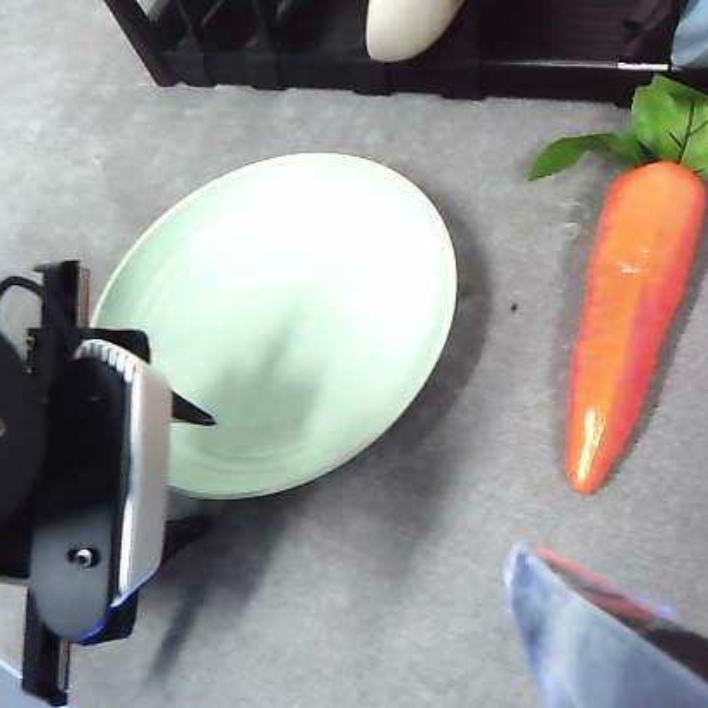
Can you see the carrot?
Yes.
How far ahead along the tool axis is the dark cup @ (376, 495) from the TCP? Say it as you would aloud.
Not in frame.
